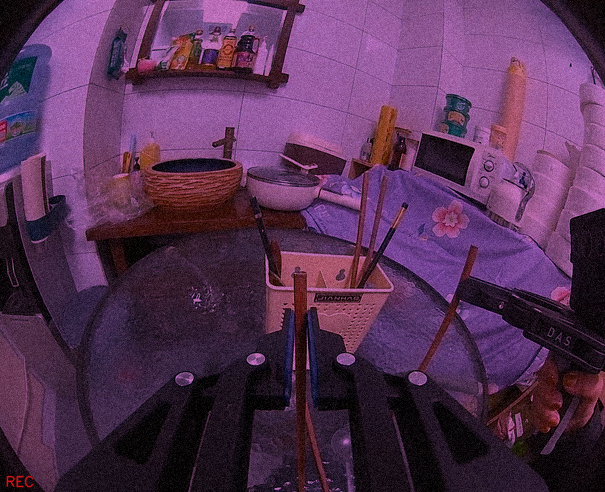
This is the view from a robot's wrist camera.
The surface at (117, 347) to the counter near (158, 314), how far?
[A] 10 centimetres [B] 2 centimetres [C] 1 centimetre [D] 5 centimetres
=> [A] 10 centimetres
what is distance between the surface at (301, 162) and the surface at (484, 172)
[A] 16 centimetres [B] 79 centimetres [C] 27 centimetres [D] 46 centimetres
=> [B] 79 centimetres
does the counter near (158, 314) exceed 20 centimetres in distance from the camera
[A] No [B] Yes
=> [B] Yes
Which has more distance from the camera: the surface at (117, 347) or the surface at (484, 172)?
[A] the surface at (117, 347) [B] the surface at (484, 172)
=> [B] the surface at (484, 172)
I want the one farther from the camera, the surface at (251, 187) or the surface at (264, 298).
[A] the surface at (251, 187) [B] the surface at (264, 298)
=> [A] the surface at (251, 187)
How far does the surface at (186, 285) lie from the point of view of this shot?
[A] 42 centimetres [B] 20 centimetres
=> [A] 42 centimetres
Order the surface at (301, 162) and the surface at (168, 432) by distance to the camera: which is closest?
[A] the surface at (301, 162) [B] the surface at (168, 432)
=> [B] the surface at (168, 432)
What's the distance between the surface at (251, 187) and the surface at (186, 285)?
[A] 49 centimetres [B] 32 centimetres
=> [A] 49 centimetres
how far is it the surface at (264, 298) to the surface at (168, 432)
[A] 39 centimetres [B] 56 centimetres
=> [A] 39 centimetres
